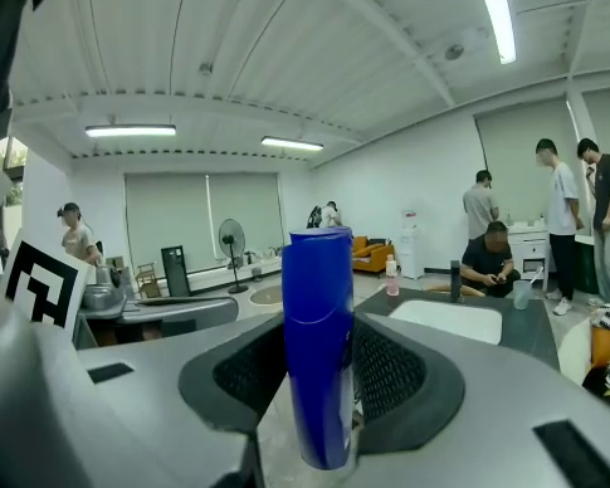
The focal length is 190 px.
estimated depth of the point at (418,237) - 2.78 m
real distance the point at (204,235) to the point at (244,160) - 1.88 m
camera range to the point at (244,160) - 3.98 m
